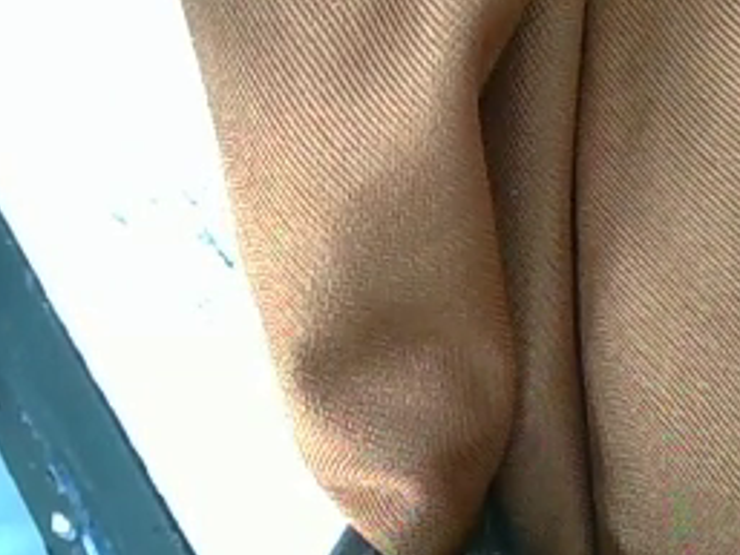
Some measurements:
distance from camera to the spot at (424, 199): 10.9 cm
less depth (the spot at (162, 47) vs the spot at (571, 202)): The spot at (571, 202)
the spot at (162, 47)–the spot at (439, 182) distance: 12.6 cm
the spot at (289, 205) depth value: 11.4 cm
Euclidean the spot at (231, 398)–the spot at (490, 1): 14.8 cm
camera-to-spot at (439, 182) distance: 10.8 cm
